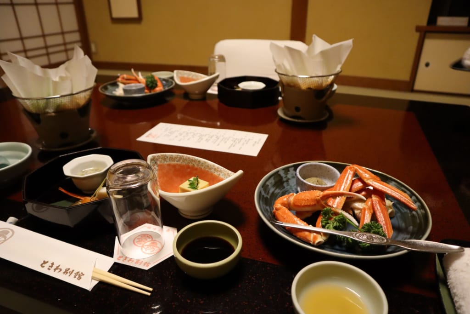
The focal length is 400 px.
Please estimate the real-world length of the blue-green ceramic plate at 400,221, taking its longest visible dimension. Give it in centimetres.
20 cm
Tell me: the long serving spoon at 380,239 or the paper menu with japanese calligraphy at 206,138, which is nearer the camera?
the long serving spoon
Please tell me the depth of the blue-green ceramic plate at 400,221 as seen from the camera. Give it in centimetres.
43 cm
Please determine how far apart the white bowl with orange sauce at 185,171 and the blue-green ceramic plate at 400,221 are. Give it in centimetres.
26 cm
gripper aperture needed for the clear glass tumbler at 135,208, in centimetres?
5 cm
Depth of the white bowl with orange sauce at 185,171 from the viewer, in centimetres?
50 cm
